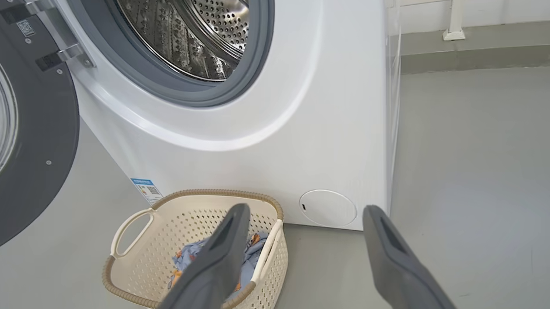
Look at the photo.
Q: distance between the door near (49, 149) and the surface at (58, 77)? About 11.3 centimetres.
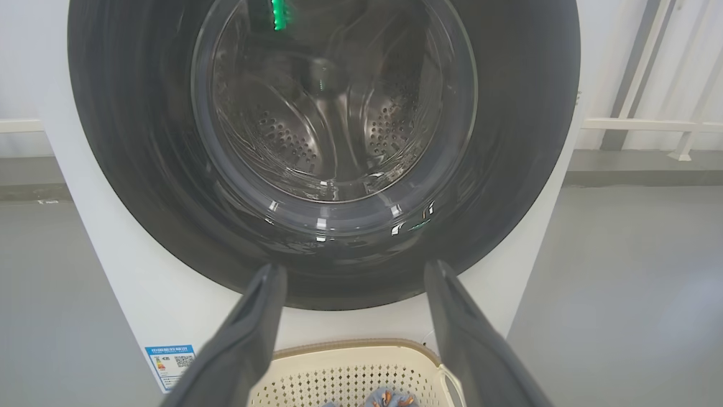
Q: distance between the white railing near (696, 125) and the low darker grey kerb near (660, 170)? About 20.3 centimetres.
